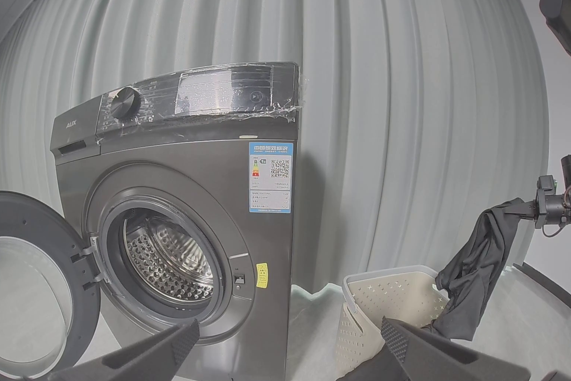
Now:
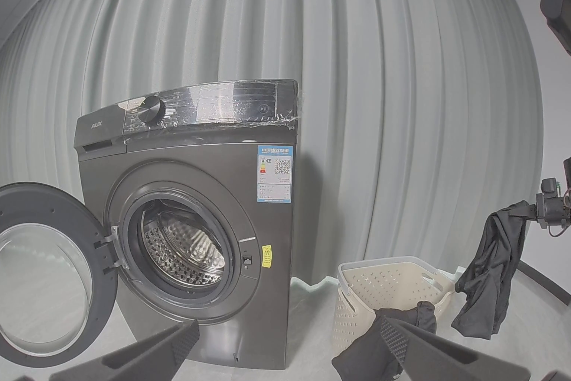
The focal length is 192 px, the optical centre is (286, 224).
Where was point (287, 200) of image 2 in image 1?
[286, 208]
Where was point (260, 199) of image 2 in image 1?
[252, 208]
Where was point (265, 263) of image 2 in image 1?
[260, 283]
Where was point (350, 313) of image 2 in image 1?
[356, 332]
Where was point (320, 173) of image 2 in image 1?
[322, 174]
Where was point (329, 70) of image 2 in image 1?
[331, 63]
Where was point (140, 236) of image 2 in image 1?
[122, 246]
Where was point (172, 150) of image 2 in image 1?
[148, 150]
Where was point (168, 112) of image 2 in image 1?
[144, 104]
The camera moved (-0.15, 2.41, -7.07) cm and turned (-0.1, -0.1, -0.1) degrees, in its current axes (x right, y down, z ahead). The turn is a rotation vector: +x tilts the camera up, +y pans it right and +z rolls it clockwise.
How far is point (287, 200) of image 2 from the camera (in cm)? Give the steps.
In image 1: (286, 208)
Lens distortion: small
Corrected for the turn = (286, 208) rotated by (0.1, 0.1, 0.1) degrees = (286, 208)
Disparity in y = 208 - 200 = 8 px, too small to triangulate
Estimated depth ≈ 38.7 cm
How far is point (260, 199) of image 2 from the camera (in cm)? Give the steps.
In image 1: (252, 208)
Lens distortion: small
Corrected for the turn = (252, 208) rotated by (0.1, 0.1, 0.1) degrees = (252, 208)
Disparity in y = 208 - 199 = 9 px, too small to triangulate
Estimated depth ≈ 38.7 cm
